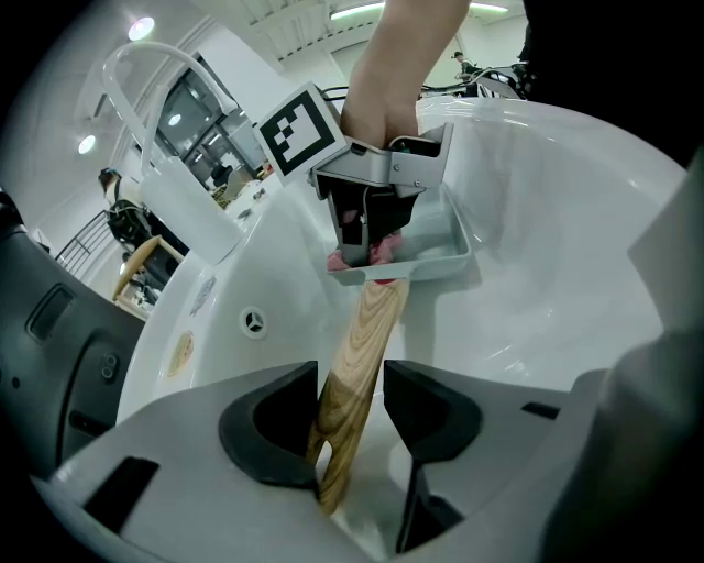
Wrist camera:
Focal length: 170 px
Input: Depth estimate for the spot at (252, 300), please.
Output: 130 millimeters
Input: Based on this photo, what's the distance between the spot at (252, 300) and the spot at (296, 265)?
Output: 88 millimeters
Input: Does the spot at (452, 365) lie beyond 79 millimeters of the camera?
Output: yes
Input: Tell me the distance from the viewpoint to the spot at (252, 294).
Output: 134 millimeters
Input: does the spot at (226, 350) sit closer to the lens than the spot at (287, 318) does
Output: yes
Input: what is distance between the spot at (287, 318) and the spot at (452, 365)
Output: 181 millimeters
